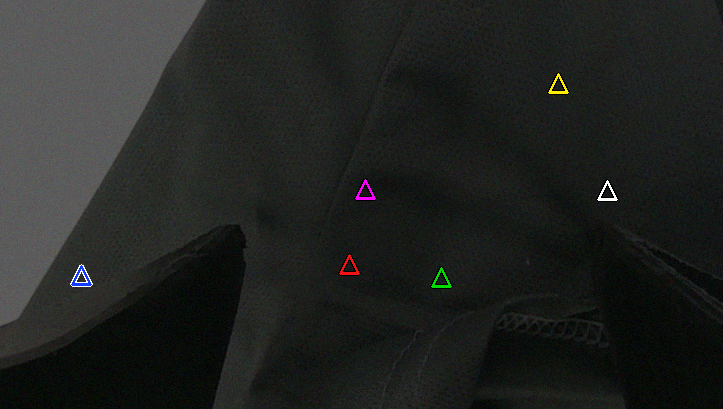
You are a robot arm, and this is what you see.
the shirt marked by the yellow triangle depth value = 14 cm
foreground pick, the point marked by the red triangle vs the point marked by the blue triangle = the point marked by the red triangle
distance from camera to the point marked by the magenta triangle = 16 cm
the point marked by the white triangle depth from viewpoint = 14 cm
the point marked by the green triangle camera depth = 16 cm
